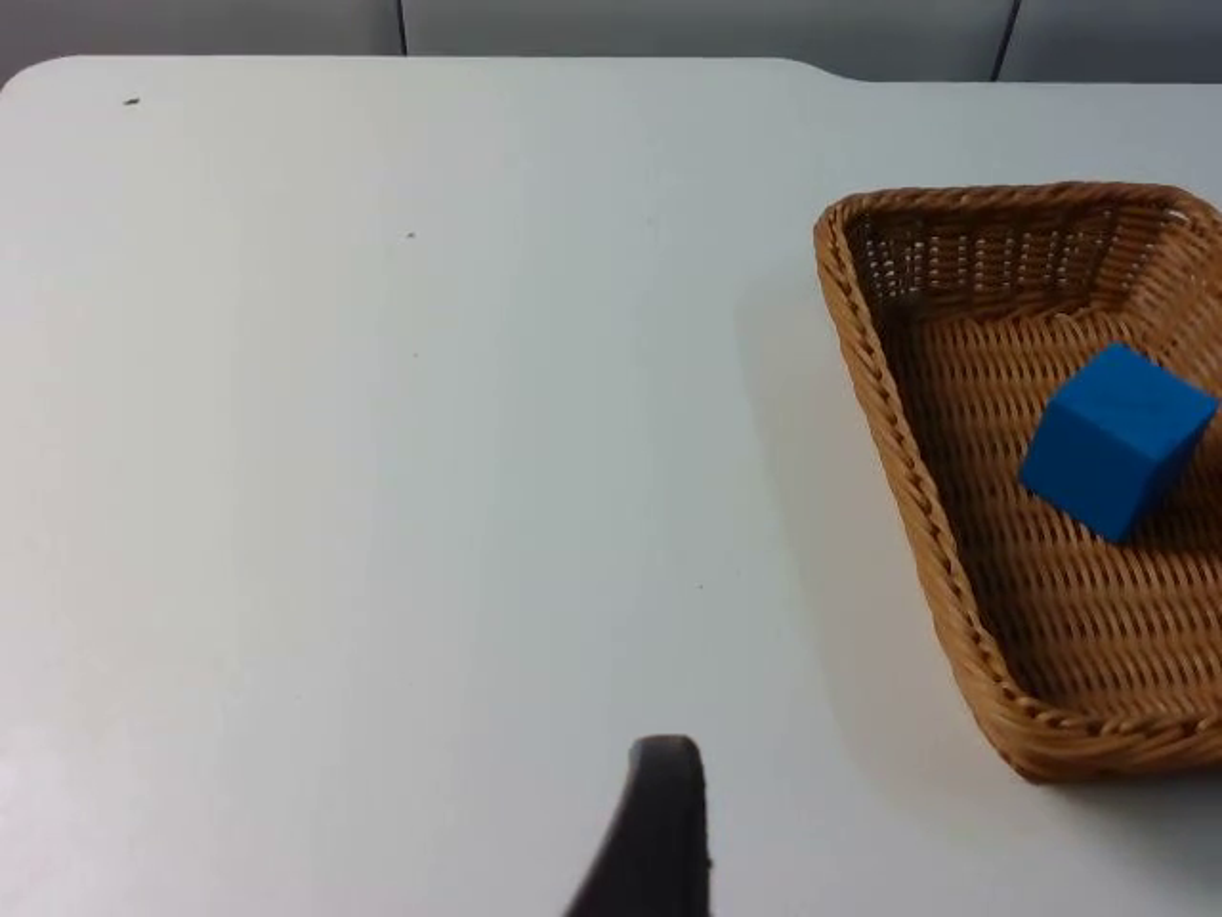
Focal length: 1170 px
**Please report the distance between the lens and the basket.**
47.3 cm.

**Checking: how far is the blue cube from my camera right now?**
46.5 cm.

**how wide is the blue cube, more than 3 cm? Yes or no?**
Yes.

